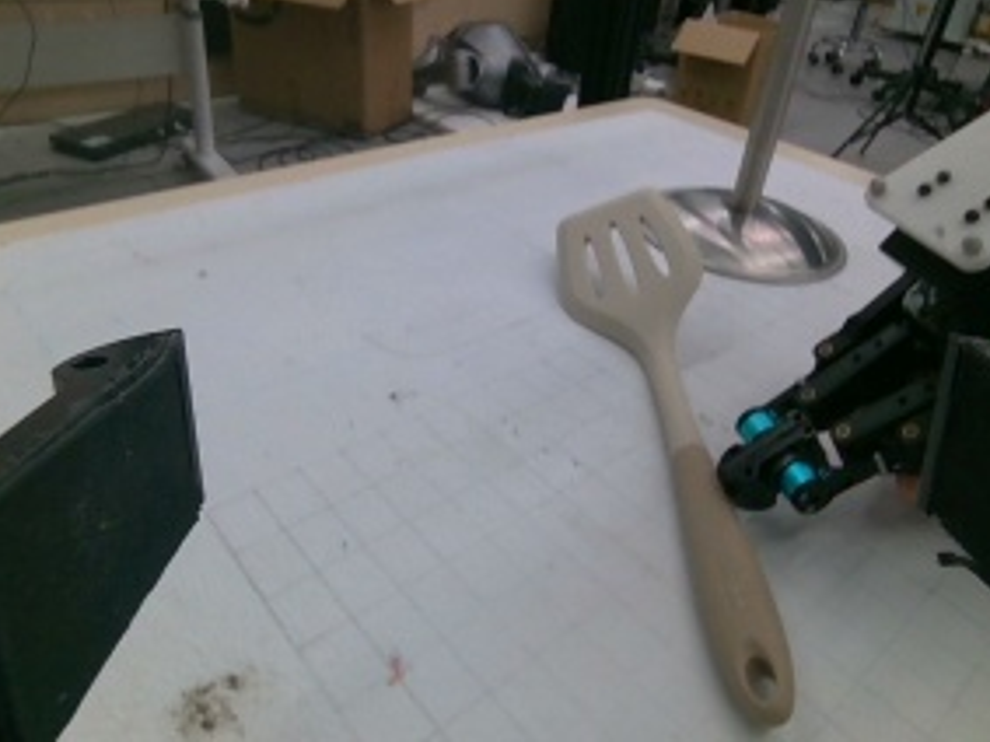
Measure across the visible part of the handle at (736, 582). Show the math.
Actual size: about 2.3 cm
Edges: (699, 595), (762, 574)
Size in the image = sqrt((762 - 699)^2 + (595 - 574)^2) = 66 px
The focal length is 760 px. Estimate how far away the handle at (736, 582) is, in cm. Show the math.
Depth = focal length * actual size / size in the image = 760 * 2.3 / 66 = 26.5 cm
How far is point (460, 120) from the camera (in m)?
2.455
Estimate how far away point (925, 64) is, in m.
2.894
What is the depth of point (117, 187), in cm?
198.9
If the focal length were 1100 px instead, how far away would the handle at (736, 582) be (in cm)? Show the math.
Depth = focal length * actual size / size in the image = 1100 * 2.3 / 66 = 38.3 cm
